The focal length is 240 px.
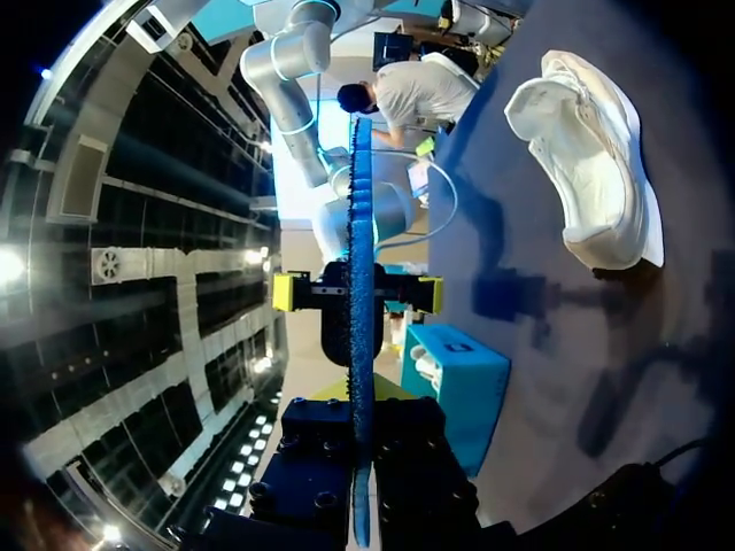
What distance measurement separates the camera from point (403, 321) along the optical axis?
1861 millimetres

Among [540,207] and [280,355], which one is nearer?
[540,207]

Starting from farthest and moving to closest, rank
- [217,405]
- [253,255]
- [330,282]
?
[253,255]
[217,405]
[330,282]

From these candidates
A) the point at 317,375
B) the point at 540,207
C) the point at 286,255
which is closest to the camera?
the point at 540,207

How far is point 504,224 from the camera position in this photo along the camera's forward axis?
0.419 m

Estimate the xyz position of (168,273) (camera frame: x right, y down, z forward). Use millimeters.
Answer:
(-3361, -125, 3142)

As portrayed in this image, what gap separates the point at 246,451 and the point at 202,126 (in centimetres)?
686.9

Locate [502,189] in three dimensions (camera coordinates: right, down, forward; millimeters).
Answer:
(280, -187, 415)

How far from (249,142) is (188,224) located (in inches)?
105.38

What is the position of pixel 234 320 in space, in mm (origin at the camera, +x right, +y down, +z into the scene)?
(-2994, 912, 4962)

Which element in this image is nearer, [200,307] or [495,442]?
[495,442]

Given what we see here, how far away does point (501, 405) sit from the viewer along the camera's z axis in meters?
0.369

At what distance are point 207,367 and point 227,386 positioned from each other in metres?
0.827

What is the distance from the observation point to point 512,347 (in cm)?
37.1

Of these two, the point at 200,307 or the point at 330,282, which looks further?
the point at 200,307

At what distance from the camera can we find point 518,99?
4.84 inches

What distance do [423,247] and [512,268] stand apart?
2045 millimetres

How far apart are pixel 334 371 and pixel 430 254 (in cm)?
218.1

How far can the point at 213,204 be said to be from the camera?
4.049 metres

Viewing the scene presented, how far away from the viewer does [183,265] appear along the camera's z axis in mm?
3485

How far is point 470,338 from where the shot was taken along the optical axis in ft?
1.805

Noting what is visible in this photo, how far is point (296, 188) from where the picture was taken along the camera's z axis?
6.275 feet

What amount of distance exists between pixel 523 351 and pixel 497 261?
7.71 inches
